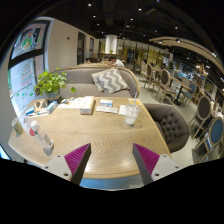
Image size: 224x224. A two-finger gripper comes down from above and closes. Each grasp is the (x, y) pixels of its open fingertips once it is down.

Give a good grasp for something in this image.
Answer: [[131, 100], [138, 101]]

